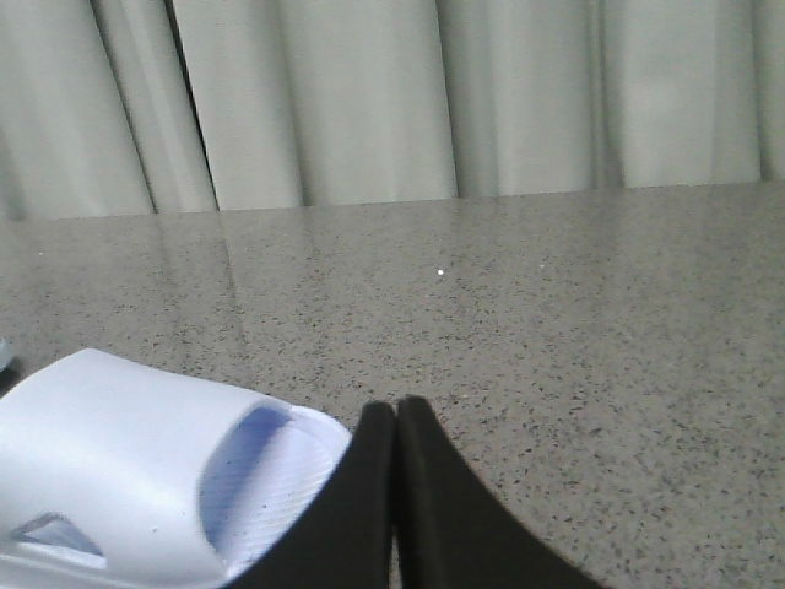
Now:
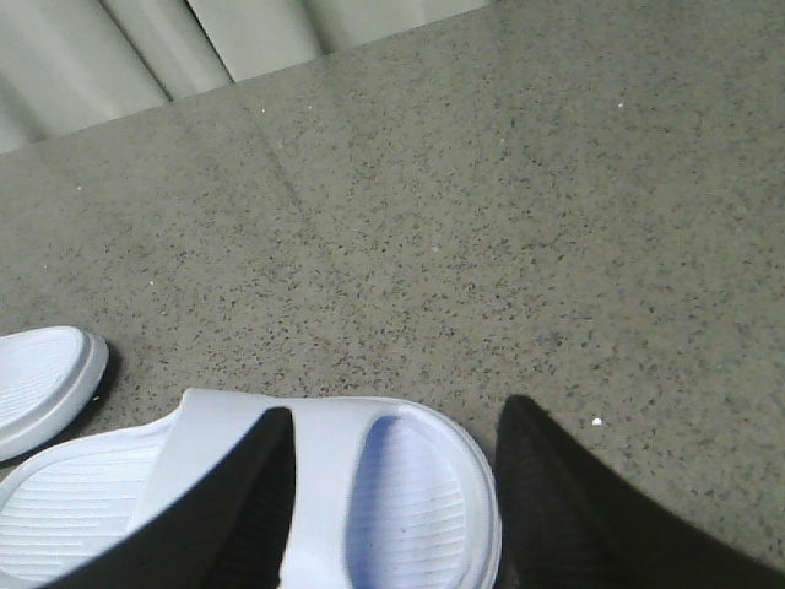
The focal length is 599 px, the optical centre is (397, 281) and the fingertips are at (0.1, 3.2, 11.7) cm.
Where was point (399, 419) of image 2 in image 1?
[290, 420]
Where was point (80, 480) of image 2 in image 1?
out of view
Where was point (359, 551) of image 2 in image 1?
[214, 520]
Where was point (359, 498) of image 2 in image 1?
[228, 482]
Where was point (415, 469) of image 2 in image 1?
[292, 461]
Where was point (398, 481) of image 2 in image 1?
[272, 471]
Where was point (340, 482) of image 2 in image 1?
[204, 447]
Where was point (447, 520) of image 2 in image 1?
[311, 496]
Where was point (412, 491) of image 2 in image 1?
[284, 478]
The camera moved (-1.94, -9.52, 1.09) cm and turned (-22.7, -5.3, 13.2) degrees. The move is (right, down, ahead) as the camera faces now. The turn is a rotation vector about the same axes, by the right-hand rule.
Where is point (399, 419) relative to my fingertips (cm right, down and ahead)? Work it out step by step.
Same point in image 1: (290, 420)
Lens distortion: small
Corrected for the turn = (290, 420) rotated by (22.7, 5.3, -13.2) degrees = (354, 195)
Parallax in y = 195 − 419 = -224 px
Pixels from centre = 195 − 281 = -86 px
Depth = (focal length × move down − pixels from centre × move ahead) / parallax = (599 × (-9.52) − (-86) × 1.09) / (-224) = (-5702.48 − (-93.74)) / (-224) = -5608.74 / (-224) = 25.0 cm
Right of the camera = (x − centre x) × depth / focal length = (399 − 397) × 25.0 / 599 = 0.1 cm
Down from the camera = (y − centre y) × depth / focal length = (419 − 281) × 25.0 / 599 = 5.8 cm
Offset = (right, down, depth) − fingertips = (0.1, 5.8, 25.0) − (0.1, 3.2, 11.7) = (0.0, 2.6, 13.3) cm
If I closed now, would that point be between the fingertips? no
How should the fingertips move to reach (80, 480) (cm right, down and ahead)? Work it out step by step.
Same point in image 1: out of view, so can't triangulate
Depth ≈ 28.4 cm
Right of the camera ≈ -14.8 cm
Down from the camera ≈ 9.3 cm
Offset = (right, down, depth) − fingertips = (-14.8, 9.3, 28.4) − (0.1, 3.2, 11.7) = (-14.9, 6.1, 16.7) cm
If I closed now, would that point be between the fingertips? no
